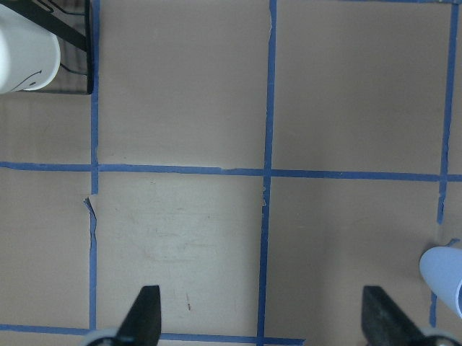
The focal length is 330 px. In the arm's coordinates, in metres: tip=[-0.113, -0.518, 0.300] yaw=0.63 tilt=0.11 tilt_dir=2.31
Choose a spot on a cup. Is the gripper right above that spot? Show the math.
Cup: pixel (29, 48)
Spot straight below the gripper: (246, 213)
Error right in the image ≈ -0.217 m
Error up in the image ≈ 0.189 m
Image right, in the arm's axes = (cos(yaw), sin(yaw)) = (cos(0.63), sin(0.63)) = (0.808, 0.589)
Image up, in the arm's axes = (-sin(yaw), cos(yaw)) = (-0.589, 0.808)
Move = error right × image right + error up × image up = -0.217 × (0.808, 0.589) + 0.189 × (-0.589, 0.808) = (-0.287, 0.025) m
New position = tip + move = (-0.113, -0.518) + (-0.287, 0.025) = (-0.400, -0.493) m
Distance to move = √((-0.287)² + 0.025²) = 0.288 m
Lined up (within 0.02 m)? 0.288 ≥ 0.02, so no
